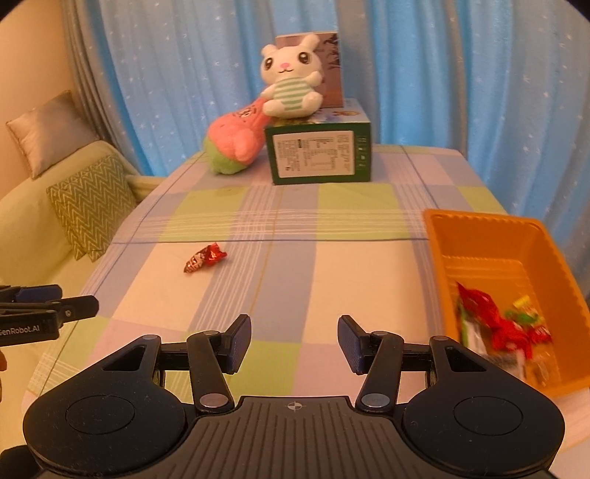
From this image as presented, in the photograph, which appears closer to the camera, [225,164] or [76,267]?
[225,164]

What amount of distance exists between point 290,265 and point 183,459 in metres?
0.363

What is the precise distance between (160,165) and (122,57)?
64.4 centimetres

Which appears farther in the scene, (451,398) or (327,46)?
(327,46)

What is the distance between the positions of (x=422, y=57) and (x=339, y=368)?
2.686ft

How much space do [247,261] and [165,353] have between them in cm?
33.6

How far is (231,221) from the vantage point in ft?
1.623

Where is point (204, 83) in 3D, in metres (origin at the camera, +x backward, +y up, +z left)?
(-0.846, 0.636, 0.334)

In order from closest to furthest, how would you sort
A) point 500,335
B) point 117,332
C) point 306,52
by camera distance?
point 500,335, point 117,332, point 306,52

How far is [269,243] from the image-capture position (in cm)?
44.0

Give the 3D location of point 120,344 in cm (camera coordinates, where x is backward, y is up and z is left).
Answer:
(-32.2, -12.7, 24.6)

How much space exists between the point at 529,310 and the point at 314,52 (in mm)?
618

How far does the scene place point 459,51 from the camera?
452 mm

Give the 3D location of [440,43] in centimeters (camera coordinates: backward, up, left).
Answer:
(-49.6, 56.6, -38.9)

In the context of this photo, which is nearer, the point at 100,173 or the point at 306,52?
the point at 306,52

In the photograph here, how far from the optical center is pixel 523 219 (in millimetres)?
315

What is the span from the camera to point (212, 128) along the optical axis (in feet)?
1.969

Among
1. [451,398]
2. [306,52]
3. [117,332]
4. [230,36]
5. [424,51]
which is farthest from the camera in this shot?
[230,36]

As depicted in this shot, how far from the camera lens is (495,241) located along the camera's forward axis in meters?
0.337

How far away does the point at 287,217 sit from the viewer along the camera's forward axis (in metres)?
0.482

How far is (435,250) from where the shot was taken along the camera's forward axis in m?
0.297

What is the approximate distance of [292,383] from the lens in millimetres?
271

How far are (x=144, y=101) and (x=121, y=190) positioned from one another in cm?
45.1
